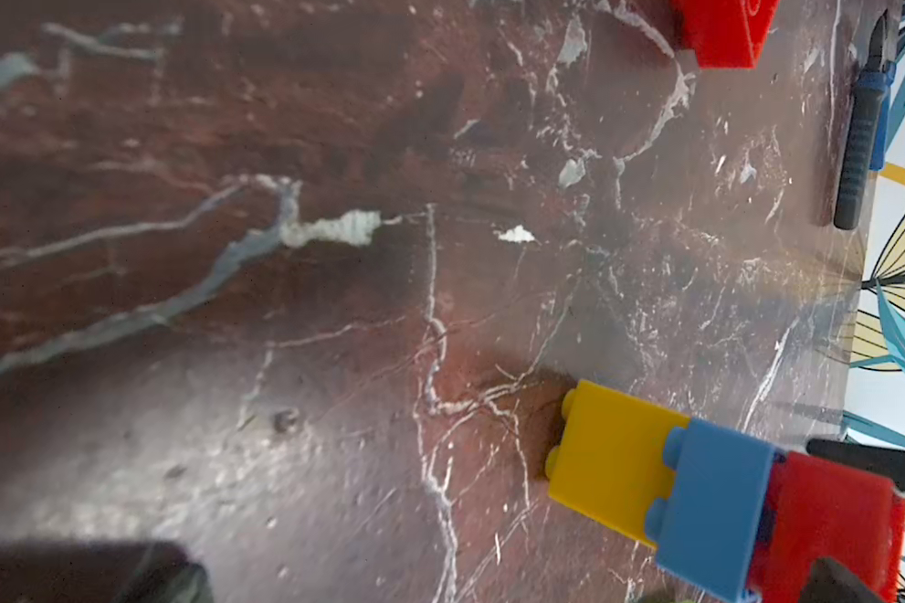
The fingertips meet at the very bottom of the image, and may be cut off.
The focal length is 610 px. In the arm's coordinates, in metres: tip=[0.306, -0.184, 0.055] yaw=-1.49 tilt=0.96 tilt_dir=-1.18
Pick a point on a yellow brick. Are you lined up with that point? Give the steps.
Yellow brick: pixel (608, 474)
Spot straight below the gripper: (341, 490)
Error right in the image: about 0.068 m
Error up in the image: about -0.023 m, after correcting for the viewing angle (in raw pixels, the point is above the landing spot)
Image right, in the arm's axes = (cos(yaw), sin(yaw)) = (cos(-1.49), sin(-1.49)) = (0.081, -0.997)
Image up, in the arm's axes = (-sin(yaw), cos(yaw)) = (0.997, 0.081)
Move = error right * image right + error up * image up = 0.068 * (0.081, -0.997) + (-0.023) * (0.997, 0.081) = (-0.017, -0.070) m
Target = tip + move = (0.306, -0.184) + (-0.017, -0.070) = (0.289, -0.254) m
Length of the move = sqrt((-0.017)^2 + (-0.070)^2) = 0.072 m
Lined up (within 0.02 m)? 0.072 >= 0.02, so no
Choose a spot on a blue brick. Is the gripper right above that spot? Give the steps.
Blue brick: pixel (699, 527)
Spot straight below the gripper: (341, 490)
Error right in the image: about 0.055 m
Error up in the image: about -0.017 m
Image right, in the arm's axes = (cos(yaw), sin(yaw)) = (cos(-1.49), sin(-1.49)) = (0.081, -0.997)
Image up, in the arm's axes = (-sin(yaw), cos(yaw)) = (0.997, 0.081)
Move = error right * image right + error up * image up = 0.055 * (0.081, -0.997) + (-0.017) * (0.997, 0.081) = (-0.012, -0.056) m
Target = tip + move = (0.306, -0.184) + (-0.012, -0.056) = (0.294, -0.240) m
Length of the move = sqrt((-0.012)^2 + (-0.056)^2) = 0.057 m
Lined up (within 0.02 m)? 0.057 >= 0.02, so no
